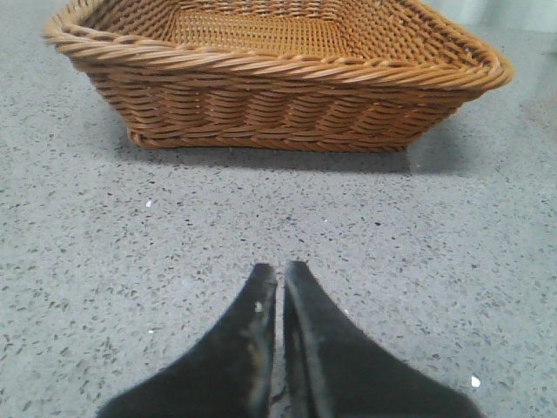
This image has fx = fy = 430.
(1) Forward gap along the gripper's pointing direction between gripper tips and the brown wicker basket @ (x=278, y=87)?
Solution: Roughly 4.5 in.
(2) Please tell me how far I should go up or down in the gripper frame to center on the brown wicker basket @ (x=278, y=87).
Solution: Up: 1.8 in.
